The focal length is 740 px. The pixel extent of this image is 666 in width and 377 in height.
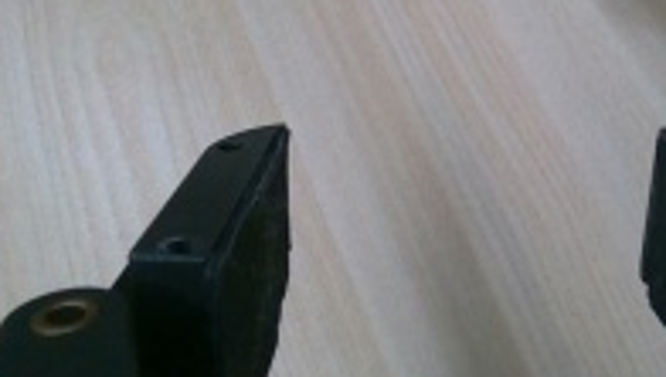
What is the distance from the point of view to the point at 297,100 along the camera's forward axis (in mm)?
185

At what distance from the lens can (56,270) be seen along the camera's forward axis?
0.610ft

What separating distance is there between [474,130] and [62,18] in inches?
4.57

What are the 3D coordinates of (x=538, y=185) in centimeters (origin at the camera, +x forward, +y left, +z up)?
(16.8, -4.8, 0.1)

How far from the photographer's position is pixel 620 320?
0.515ft

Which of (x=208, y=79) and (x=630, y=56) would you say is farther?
(x=208, y=79)

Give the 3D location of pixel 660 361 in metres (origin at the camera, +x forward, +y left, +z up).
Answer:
(0.153, -0.069, -0.036)

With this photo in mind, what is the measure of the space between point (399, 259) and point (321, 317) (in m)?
0.02

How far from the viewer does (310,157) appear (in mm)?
180

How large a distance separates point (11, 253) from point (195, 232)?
0.13 meters

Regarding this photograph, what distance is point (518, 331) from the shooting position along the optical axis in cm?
16.1

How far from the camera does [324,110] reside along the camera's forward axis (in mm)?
183

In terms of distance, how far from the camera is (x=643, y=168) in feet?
0.54

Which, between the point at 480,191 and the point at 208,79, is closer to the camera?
the point at 480,191

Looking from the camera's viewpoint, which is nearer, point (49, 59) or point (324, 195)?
point (324, 195)

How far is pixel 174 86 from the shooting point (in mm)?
192

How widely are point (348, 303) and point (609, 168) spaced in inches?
2.65

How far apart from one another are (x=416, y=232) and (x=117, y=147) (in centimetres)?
7.9

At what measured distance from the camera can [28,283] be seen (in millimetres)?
186

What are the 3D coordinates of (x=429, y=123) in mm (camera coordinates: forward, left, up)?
(177, -24, 16)

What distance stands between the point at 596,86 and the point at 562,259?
0.140 feet
